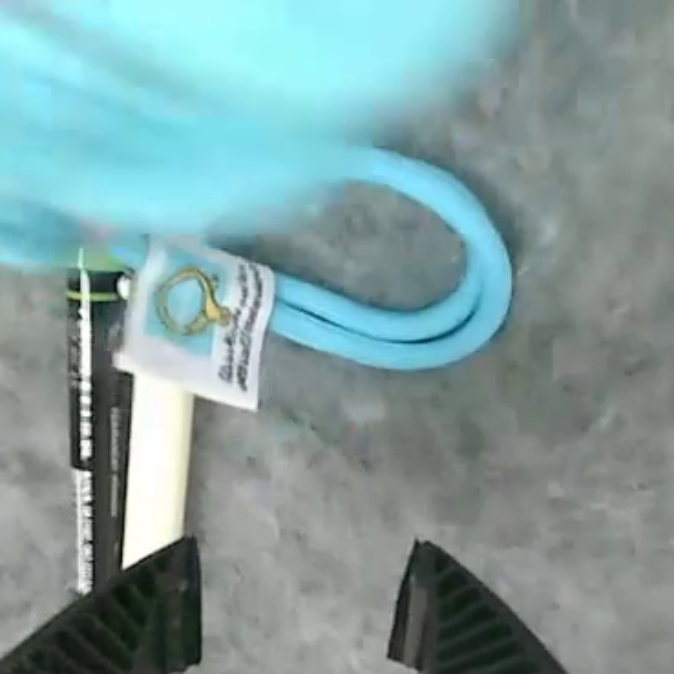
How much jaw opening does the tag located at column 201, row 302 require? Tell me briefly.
3.0 centimeters or so.
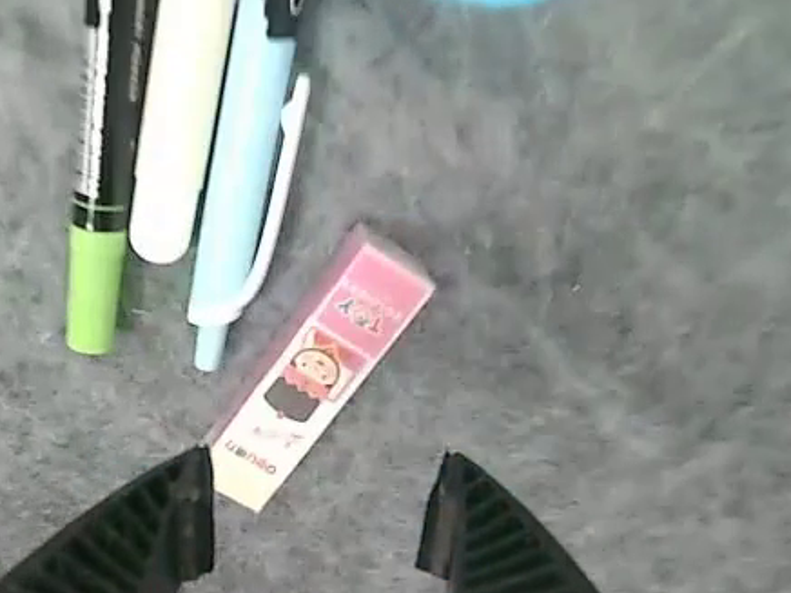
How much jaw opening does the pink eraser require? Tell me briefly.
1.8 centimeters or so.
